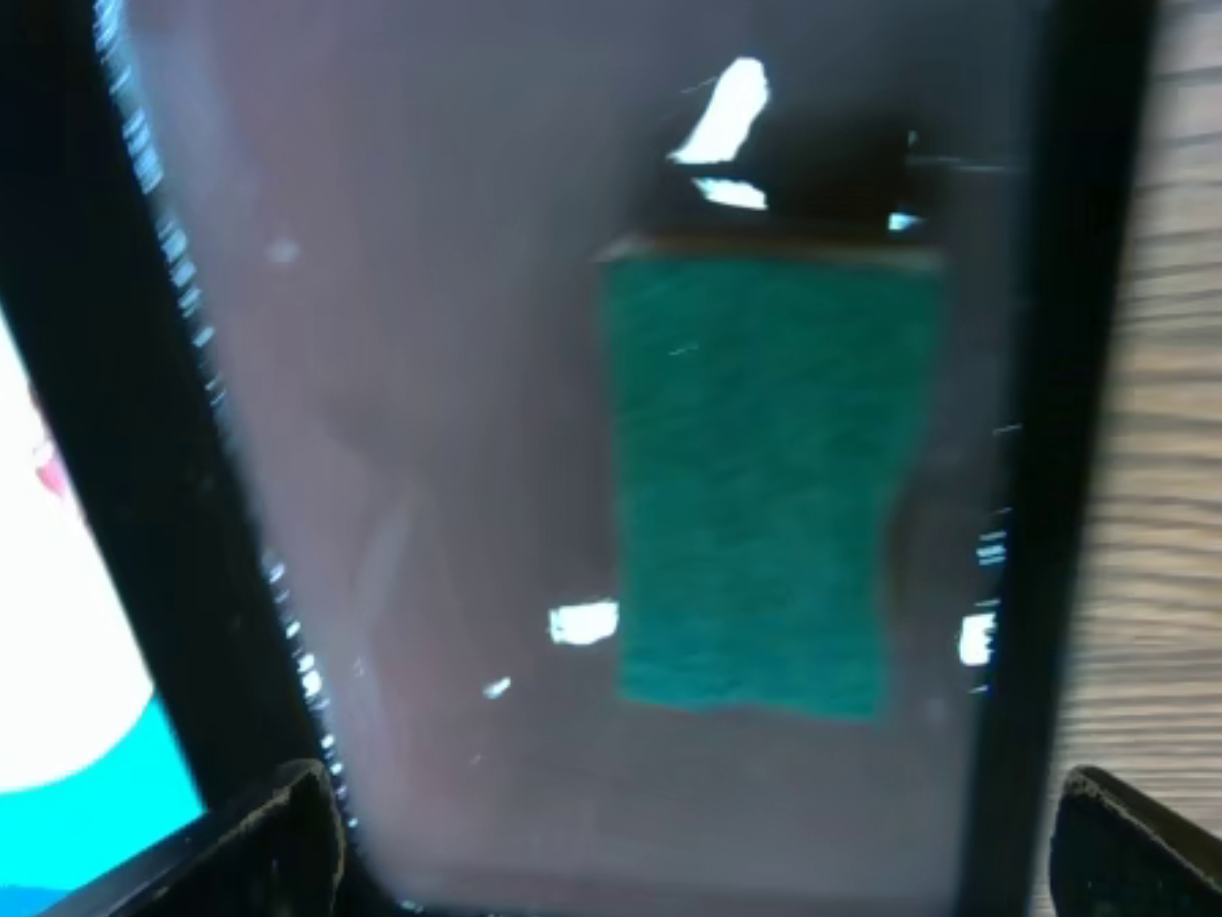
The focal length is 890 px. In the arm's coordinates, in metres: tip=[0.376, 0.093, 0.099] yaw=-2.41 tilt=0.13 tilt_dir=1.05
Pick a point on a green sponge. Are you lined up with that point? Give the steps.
Green sponge: pixel (767, 345)
Going straight down, the gripper lands at: (753, 431)
Error right in the image ≈ 0.003 m
Error up in the image ≈ 0.019 m
Image right, in the arm's axes = (cos(yaw), sin(yaw)) = (cos(-2.41), sin(-2.41)) = (-0.744, -0.668)
Image up, in the arm's axes = (-sin(yaw), cos(yaw)) = (0.668, -0.744)
Move = error right * image right + error up * image up = 0.003 * (-0.744, -0.668) + 0.019 * (0.668, -0.744) = (0.010, -0.016) m
New position = tip + move = (0.376, 0.093) + (0.010, -0.016) = (0.386, 0.077) m
Distance to move = sqrt(0.010^2 + (-0.016)^2) = 0.019 m
Lined up (within 0.02 m)? 0.019 < 0.02, so yes
